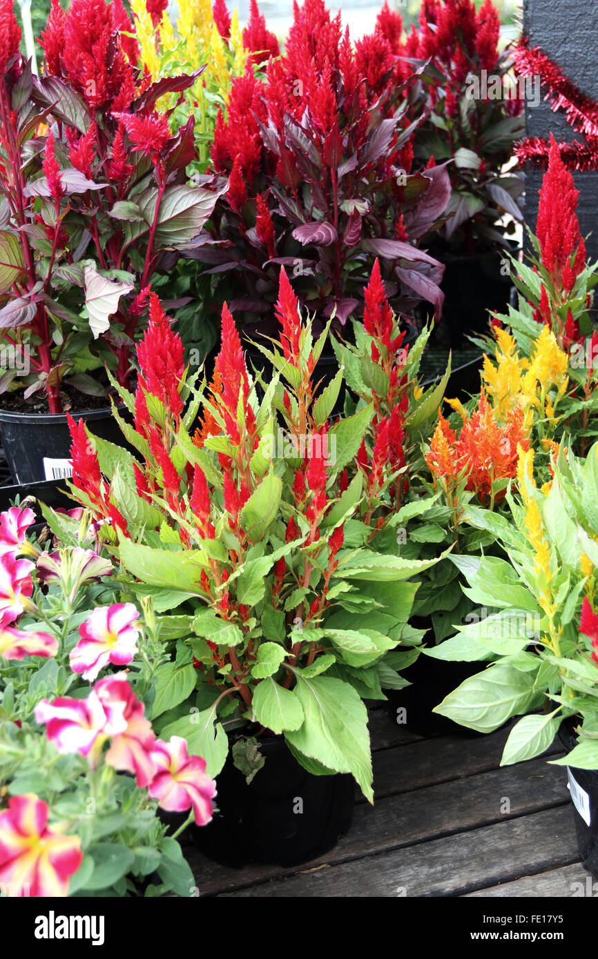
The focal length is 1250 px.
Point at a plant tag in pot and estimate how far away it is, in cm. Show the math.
Location: (579, 798)
Opposite edges: (567, 766), (588, 825)
Apparent size = √((588 − 567)² + (825 − 766)²) = 63 px
True size ≈ 4.9 cm
Distance = focal length × true size ÷ apparent size = 1250 × 4.9 ÷ 63 = 97.2 cm
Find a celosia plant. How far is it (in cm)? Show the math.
Location: (266, 539)
Opposite edges: (224, 309), (312, 769)
Apparent size = √((312 − 224)² + (769 − 309)²) = 468 px
True size ≈ 37.3 cm
Distance = focal length × true size ÷ apparent size = 1250 × 37.3 ÷ 468 = 99.6 cm
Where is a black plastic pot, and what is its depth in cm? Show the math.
Location: (277, 813)
Opposite edges: (194, 833), (353, 792)
Apparent size = √((353 − 194)² + (833 − 792)²) = 164 px
True size ≈ 13.7 cm
Distance = focal length × true size ÷ apparent size = 1250 × 13.7 ÷ 164 = 104.4 cm
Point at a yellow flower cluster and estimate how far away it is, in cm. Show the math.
Location: (534, 529)
Opposite edges: (519, 447), (550, 616)
Apparent size = √((550 − 519)² + (616 − 447)²) = 172 px
True size ≈ 12.6 cm
Distance = focal length × true size ÷ apparent size = 1250 × 12.6 ÷ 172 = 91.6 cm
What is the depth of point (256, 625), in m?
1.006
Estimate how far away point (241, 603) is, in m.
0.965
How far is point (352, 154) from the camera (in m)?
1.373
